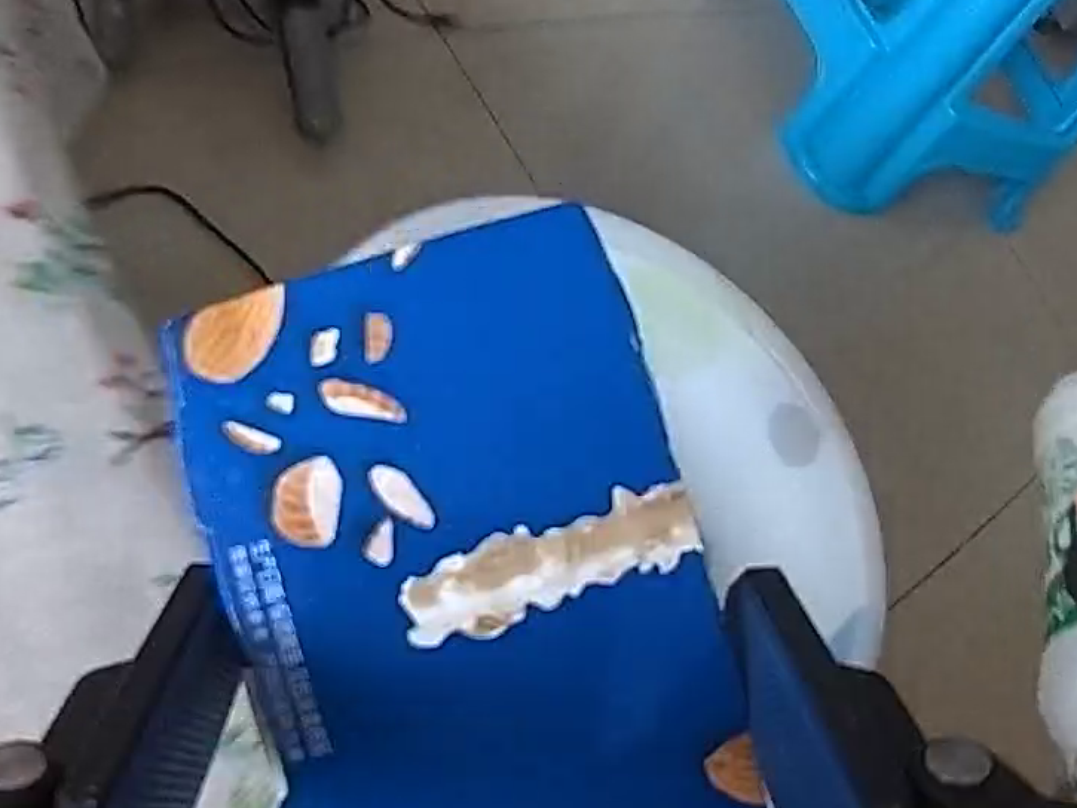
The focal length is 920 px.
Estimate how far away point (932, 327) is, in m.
0.812
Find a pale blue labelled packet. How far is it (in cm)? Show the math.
Position in the image: (443, 511)
Opposite edges: (251, 661), (696, 531)
Span in the image = √((696 - 251)² + (661 - 531)²) = 464 px
Actual span ≈ 5.6 cm
Distance = focal length · actual span / span in the image = 920 · 5.6 / 464 = 11.1 cm
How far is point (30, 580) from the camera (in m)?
0.162
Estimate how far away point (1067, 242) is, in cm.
101.1
